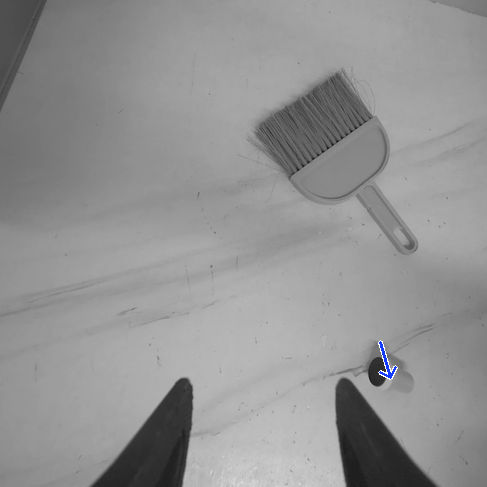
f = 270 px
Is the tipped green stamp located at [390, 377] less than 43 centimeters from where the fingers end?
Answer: Yes.
